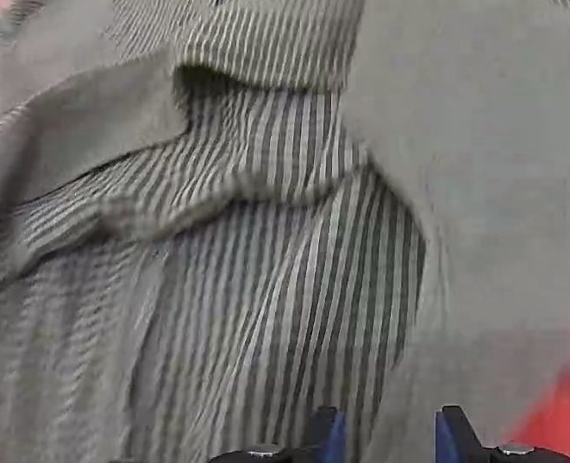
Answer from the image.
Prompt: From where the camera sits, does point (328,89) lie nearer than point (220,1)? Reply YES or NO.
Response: YES

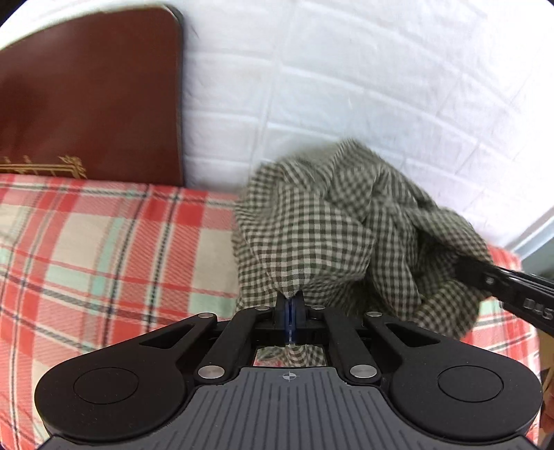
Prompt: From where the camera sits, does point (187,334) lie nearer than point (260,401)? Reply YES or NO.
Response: NO

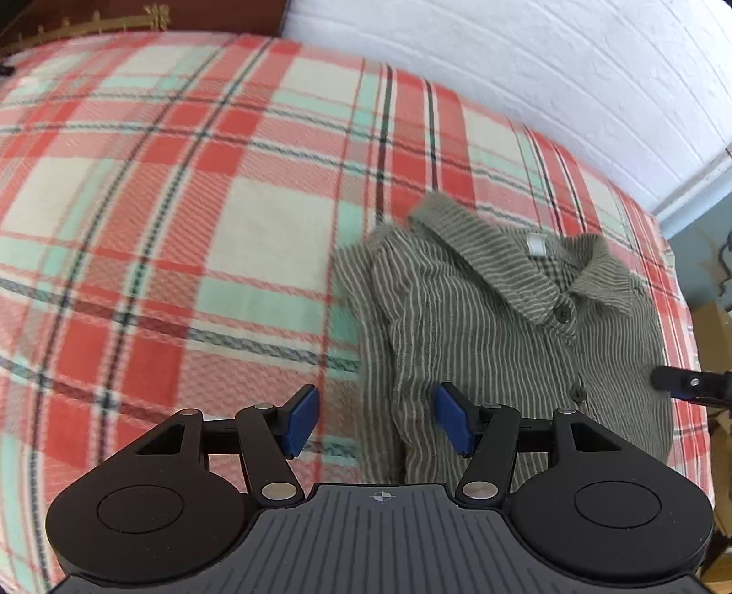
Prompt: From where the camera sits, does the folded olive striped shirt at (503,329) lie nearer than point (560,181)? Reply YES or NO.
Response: YES

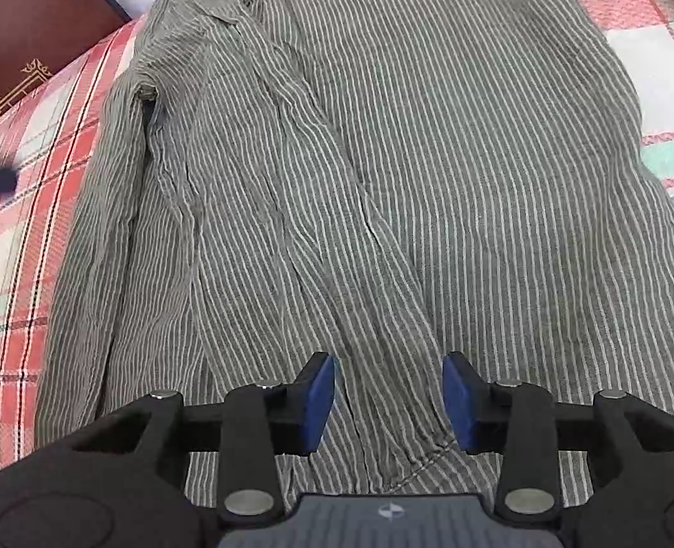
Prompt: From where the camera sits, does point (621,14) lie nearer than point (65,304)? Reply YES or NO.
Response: YES

